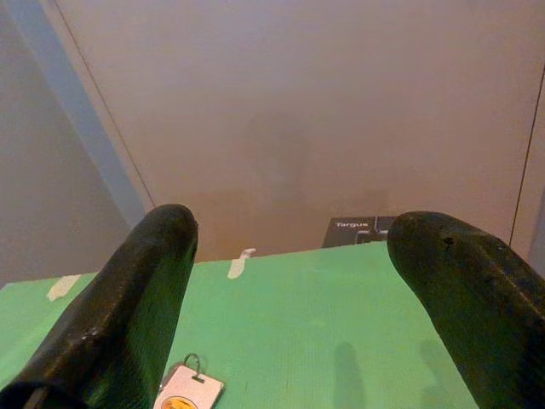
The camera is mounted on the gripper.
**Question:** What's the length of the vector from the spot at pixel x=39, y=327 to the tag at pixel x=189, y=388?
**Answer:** Roughly 24 centimetres in a straight line.

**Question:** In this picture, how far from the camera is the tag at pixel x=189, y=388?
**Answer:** Close to 29 centimetres.

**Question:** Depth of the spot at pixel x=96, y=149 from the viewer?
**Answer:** Roughly 90 centimetres.

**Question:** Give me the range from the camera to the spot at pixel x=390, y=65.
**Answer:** It's 61 centimetres away.

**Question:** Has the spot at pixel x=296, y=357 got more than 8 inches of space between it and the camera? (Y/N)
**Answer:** Y

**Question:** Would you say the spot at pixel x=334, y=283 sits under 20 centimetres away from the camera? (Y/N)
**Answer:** N

